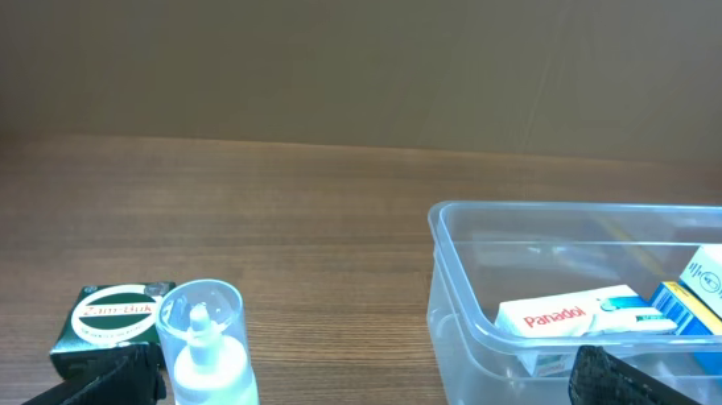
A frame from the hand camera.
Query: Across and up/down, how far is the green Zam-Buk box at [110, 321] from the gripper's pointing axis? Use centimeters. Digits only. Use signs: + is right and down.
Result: -17.0, 11.4
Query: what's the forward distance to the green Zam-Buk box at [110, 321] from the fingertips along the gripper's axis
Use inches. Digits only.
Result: 5.9
